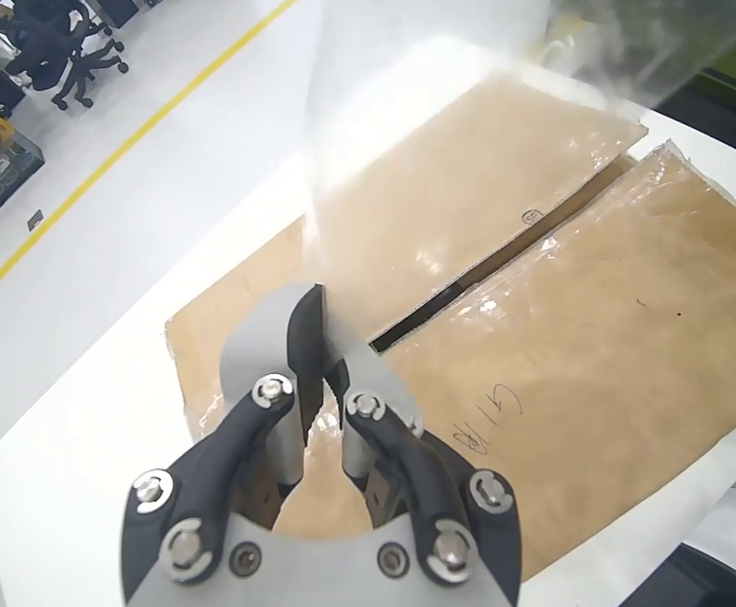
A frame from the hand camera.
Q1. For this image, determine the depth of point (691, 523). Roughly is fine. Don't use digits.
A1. Two hundred sixty-eight millimetres.

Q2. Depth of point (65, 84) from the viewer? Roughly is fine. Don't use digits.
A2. Two thousand ninety-one millimetres.

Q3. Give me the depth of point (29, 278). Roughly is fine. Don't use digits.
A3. One thousand five hundred forty-nine millimetres.

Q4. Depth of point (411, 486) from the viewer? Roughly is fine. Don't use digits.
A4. Seventy-two millimetres.

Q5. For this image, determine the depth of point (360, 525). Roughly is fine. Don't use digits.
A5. One hundred sixty-five millimetres.

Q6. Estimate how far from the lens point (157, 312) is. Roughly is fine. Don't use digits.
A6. Four hundred sixty millimetres.

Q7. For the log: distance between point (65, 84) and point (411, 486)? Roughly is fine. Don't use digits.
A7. Three thousand three hundred nine millimetres.

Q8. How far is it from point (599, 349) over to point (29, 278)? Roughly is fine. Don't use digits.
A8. Two thousand three hundred twenty-two millimetres.

